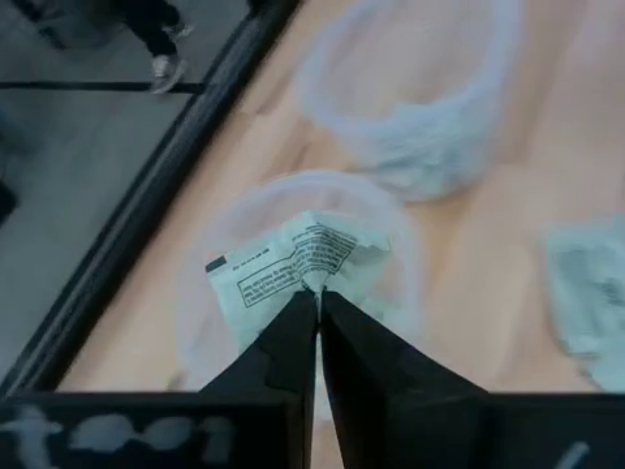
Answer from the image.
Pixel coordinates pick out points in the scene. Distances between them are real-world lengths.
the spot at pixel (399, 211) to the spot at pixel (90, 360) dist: 9.7 inches
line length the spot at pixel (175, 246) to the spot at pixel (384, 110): 7.5 inches
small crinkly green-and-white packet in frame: yes
